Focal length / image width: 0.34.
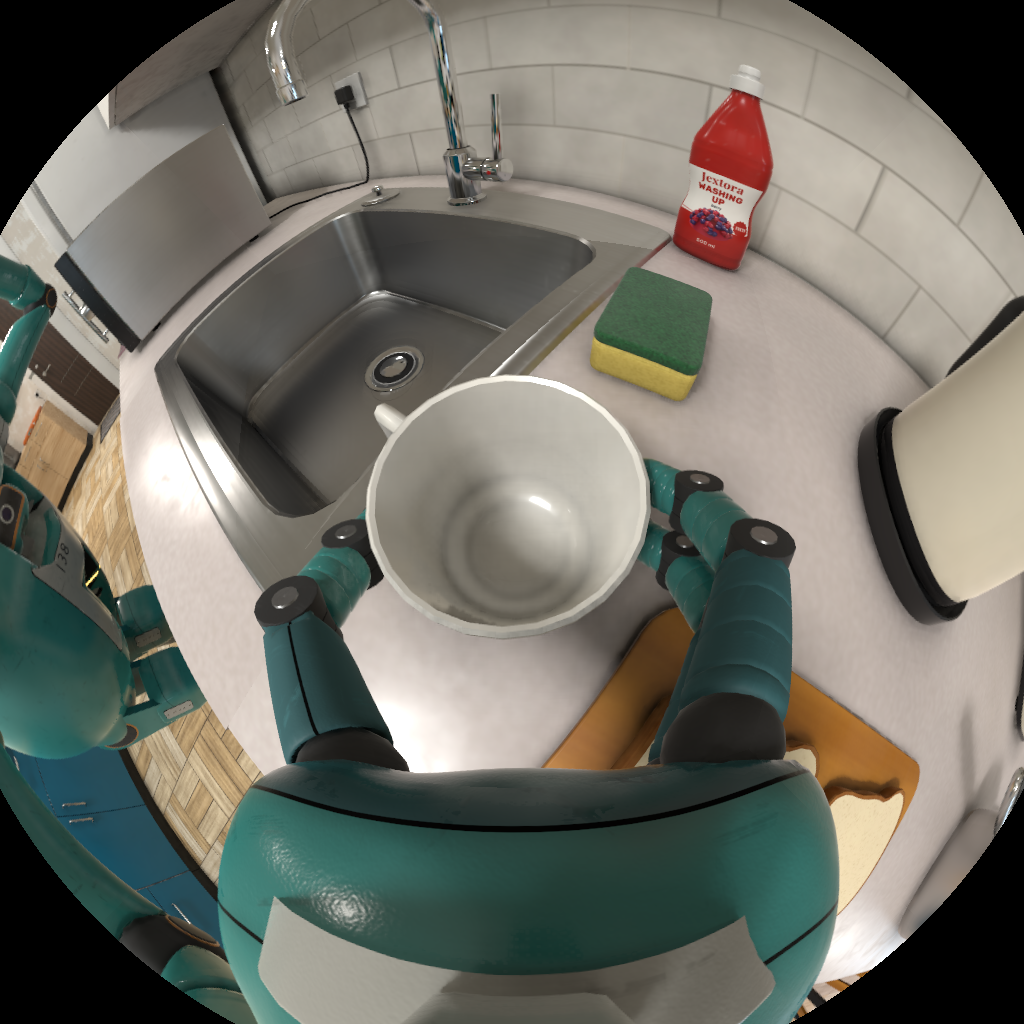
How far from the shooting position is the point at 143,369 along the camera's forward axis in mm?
308

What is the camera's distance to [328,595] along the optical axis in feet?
0.28

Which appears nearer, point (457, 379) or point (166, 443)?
point (457, 379)

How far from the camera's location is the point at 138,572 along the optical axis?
111.3 cm

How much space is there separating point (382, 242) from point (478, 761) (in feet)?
2.13

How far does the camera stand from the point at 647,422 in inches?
7.35

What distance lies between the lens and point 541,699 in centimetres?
14.0

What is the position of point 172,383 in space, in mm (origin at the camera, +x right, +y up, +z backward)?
(-410, 155, -261)

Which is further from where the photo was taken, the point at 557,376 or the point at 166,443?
the point at 166,443

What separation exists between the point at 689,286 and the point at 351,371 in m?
0.45

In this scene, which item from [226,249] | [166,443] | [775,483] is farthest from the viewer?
[226,249]

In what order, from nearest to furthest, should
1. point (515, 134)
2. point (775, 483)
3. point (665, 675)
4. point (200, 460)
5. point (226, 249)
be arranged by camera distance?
point (665, 675) < point (775, 483) < point (200, 460) < point (515, 134) < point (226, 249)

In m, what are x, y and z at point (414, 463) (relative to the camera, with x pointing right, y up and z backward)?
(-0.035, 0.017, -0.122)

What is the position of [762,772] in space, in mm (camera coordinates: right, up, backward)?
(27, -29, -24)

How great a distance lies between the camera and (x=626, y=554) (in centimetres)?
8.9

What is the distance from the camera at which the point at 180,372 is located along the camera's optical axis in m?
0.27

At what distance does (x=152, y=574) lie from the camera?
175 millimetres

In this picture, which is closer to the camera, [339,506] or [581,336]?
[339,506]

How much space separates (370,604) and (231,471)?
157 mm

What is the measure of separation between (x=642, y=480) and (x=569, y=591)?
67mm

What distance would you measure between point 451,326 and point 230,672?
1.639 feet

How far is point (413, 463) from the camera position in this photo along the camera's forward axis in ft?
0.40

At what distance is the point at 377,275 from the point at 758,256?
59.8 centimetres
